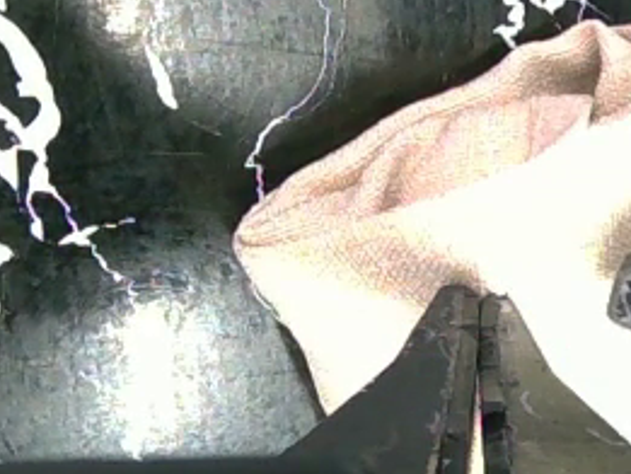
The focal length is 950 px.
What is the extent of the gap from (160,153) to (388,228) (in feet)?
0.138

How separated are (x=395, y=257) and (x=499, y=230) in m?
0.017

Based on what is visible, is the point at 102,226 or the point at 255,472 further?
the point at 102,226

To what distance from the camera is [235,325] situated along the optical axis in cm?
17.8

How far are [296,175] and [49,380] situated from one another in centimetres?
5.4

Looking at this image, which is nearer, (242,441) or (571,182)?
(571,182)

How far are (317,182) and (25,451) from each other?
67mm

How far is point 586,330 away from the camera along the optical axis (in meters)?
0.162

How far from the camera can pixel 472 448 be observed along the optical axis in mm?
87

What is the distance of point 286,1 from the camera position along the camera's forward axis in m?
0.162

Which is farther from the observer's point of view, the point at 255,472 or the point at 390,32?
the point at 390,32

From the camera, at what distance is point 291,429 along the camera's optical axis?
189 millimetres

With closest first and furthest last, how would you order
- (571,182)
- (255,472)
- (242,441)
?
(255,472)
(571,182)
(242,441)

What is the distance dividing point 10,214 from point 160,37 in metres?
0.036

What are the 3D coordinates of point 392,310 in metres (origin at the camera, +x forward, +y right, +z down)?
(0.151, 0.013, 0.012)

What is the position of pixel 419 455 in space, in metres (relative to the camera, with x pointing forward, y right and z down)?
(0.083, 0.009, 0.019)

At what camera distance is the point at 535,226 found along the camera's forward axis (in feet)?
0.491

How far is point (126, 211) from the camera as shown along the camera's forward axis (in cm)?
16.5

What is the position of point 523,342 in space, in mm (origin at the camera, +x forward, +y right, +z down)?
(115, 26, 13)

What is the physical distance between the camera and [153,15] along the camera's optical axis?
0.511 feet

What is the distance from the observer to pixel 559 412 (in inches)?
3.62

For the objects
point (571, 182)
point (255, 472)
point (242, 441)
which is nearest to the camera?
point (255, 472)
